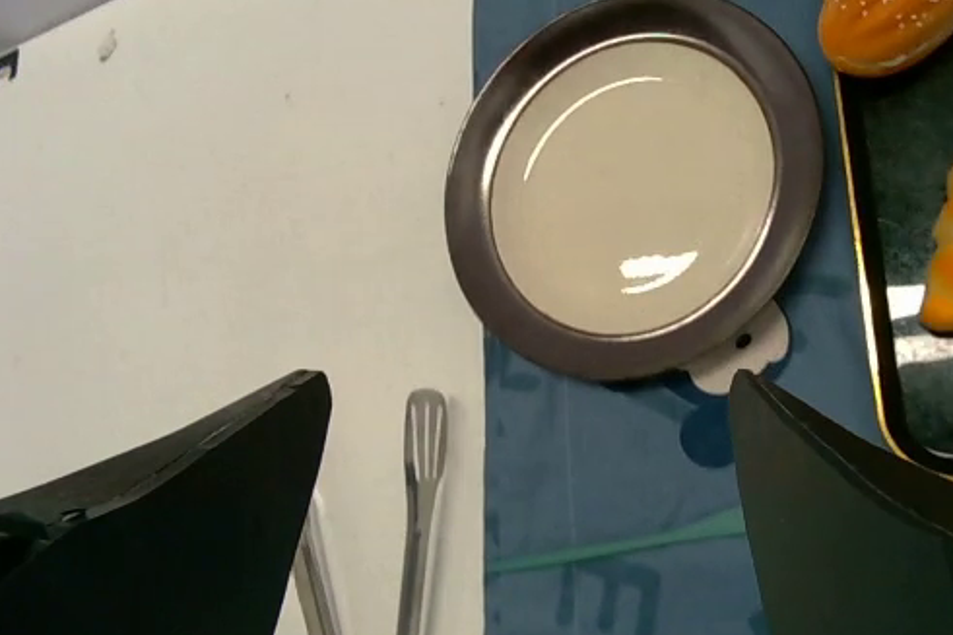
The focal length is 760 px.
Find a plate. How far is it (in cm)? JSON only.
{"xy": [633, 179], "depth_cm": 43.7}
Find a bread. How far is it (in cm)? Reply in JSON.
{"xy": [901, 0], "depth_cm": 34.8}
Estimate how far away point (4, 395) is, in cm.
70.4
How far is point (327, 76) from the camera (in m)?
0.583
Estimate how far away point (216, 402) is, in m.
0.576
